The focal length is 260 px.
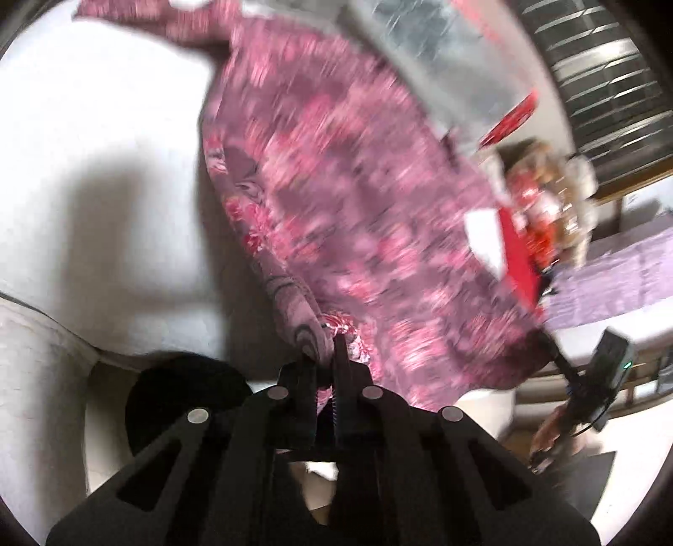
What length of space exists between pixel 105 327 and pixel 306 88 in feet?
0.941

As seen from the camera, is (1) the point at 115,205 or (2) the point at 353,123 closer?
(1) the point at 115,205

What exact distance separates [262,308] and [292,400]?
14.6 cm

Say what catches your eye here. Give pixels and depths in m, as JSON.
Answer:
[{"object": "floral garment", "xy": [358, 219], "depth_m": 0.215}]

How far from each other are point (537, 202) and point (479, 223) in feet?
1.891

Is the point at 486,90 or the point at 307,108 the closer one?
the point at 307,108

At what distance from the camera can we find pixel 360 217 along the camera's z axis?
217 mm

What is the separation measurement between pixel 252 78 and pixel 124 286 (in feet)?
0.685

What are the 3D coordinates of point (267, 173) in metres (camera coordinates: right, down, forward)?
(-0.043, -0.077, 0.183)

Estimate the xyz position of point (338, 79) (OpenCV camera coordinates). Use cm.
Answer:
(1.7, -23.7, 24.7)

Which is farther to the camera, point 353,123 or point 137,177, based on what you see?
point 353,123

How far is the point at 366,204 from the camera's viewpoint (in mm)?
223

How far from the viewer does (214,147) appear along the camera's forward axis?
172 millimetres

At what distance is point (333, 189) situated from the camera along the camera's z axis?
0.208 metres

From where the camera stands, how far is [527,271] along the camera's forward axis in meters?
0.720

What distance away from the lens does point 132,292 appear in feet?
0.498

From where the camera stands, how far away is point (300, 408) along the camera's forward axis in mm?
68

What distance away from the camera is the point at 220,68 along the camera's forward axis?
19.2cm
